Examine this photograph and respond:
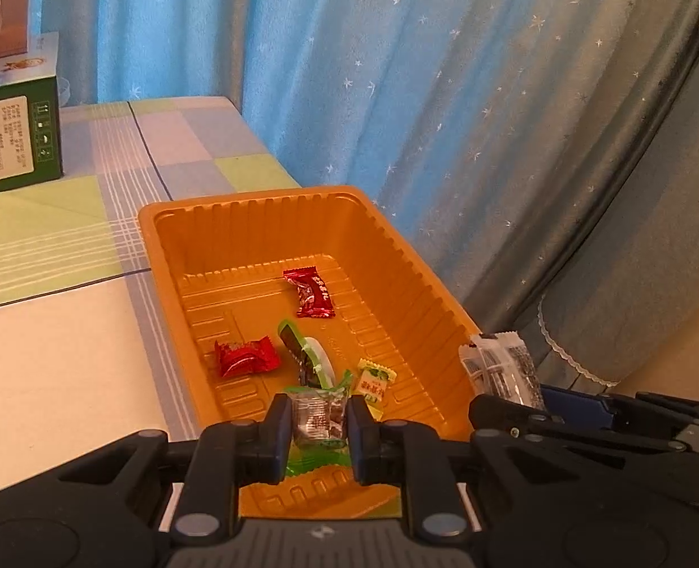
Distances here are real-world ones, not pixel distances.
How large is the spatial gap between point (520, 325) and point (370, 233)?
1.048m

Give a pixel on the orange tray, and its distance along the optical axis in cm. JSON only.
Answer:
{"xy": [446, 306], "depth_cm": 33.0}

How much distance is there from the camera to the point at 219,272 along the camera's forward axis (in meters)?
0.366

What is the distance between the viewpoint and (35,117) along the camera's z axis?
0.327 metres

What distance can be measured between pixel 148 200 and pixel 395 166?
682 millimetres

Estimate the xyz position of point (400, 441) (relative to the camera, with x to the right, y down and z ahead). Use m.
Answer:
(0.013, 0.038, 0.099)

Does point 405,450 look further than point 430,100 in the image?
No

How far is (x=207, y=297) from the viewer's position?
34.4cm

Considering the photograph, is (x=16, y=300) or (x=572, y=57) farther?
(x=572, y=57)

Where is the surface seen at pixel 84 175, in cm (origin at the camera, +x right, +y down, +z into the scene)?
(-30.3, -13.0, 40.8)

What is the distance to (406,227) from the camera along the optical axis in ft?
3.684

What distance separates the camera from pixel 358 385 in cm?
31.3

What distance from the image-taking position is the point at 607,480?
2.57 inches

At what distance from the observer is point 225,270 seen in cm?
37.0

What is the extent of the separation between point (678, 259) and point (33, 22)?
1.369 metres

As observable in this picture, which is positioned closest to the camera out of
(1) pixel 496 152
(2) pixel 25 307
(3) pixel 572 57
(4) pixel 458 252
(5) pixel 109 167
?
(2) pixel 25 307

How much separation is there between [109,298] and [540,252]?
1177mm

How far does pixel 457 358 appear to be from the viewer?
1.052 feet

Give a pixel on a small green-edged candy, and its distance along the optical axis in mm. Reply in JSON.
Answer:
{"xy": [319, 425], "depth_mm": 137}
